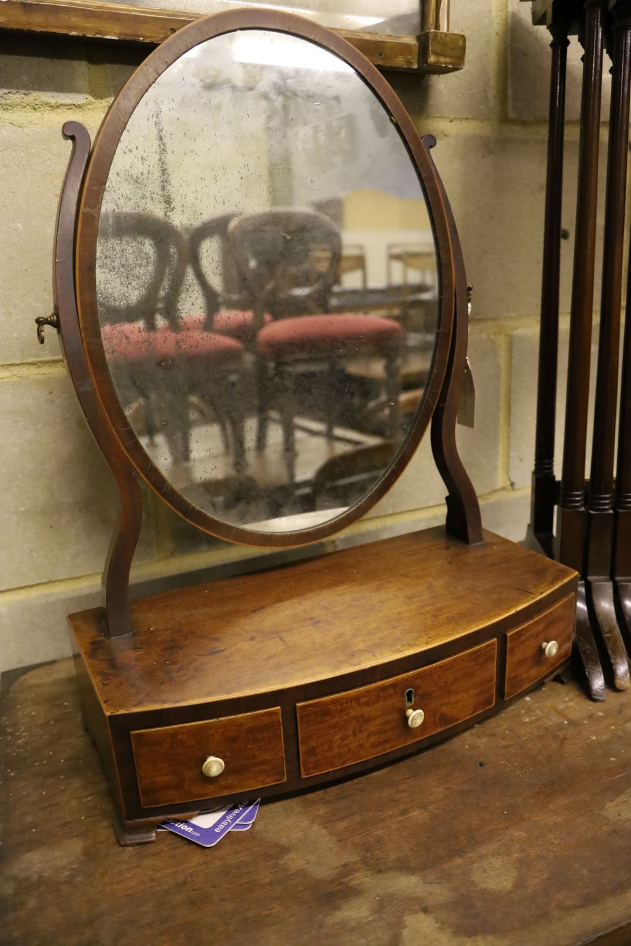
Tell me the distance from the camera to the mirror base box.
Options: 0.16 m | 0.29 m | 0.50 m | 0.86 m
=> 0.86 m
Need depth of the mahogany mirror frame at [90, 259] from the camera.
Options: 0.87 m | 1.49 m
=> 0.87 m
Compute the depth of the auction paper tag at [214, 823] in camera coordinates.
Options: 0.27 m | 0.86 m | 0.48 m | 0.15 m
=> 0.86 m
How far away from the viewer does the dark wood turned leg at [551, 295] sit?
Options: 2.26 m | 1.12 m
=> 1.12 m
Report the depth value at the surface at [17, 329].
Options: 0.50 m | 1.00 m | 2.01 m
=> 1.00 m
